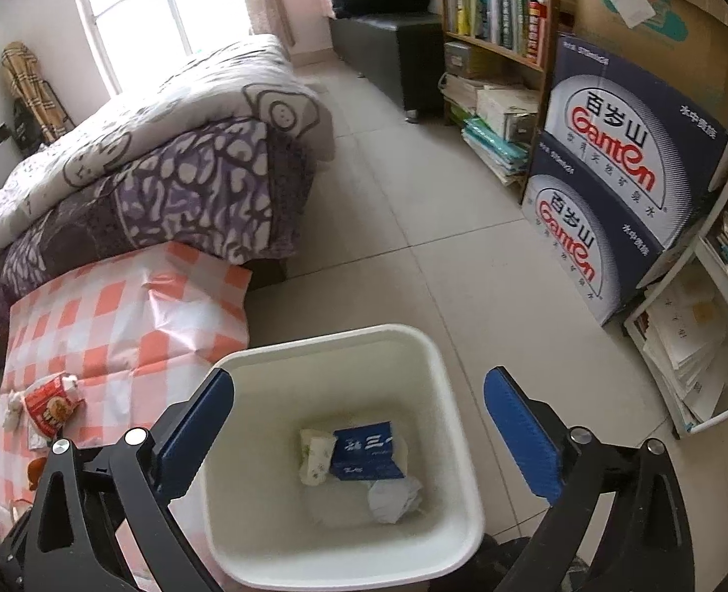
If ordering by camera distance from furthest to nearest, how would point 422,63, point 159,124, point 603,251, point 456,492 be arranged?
point 422,63 > point 603,251 > point 159,124 > point 456,492

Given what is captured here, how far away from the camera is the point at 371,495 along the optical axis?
0.37 metres

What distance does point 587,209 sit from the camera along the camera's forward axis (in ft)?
1.52

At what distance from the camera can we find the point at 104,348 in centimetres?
29.8

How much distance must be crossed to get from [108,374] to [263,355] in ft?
0.74

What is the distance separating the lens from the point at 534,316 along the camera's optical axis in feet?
1.81

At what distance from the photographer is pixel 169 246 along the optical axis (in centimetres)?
43.0

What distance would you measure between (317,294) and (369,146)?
0.60m

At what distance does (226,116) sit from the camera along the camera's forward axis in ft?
1.34

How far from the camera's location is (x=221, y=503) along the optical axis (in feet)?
0.70

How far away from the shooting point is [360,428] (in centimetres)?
39.9

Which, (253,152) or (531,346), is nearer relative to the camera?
(253,152)

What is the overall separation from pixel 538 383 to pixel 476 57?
0.88 meters

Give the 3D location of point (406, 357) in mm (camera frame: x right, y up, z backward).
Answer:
(40, -58, -288)

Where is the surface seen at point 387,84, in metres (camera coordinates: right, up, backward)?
(0.095, 0.815, -0.998)

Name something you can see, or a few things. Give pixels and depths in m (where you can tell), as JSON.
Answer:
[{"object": "blue box", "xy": [368, 450], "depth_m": 0.378}, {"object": "bookshelf", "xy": [496, 12]}, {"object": "white bin", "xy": [436, 360], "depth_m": 0.255}, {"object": "window", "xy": [134, 2]}, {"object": "tiled floor", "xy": [411, 198], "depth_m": 0.774}, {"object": "pale wrapper", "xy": [316, 454], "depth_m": 0.380}]

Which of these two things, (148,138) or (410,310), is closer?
(148,138)

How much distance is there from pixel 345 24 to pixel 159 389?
5.860 ft
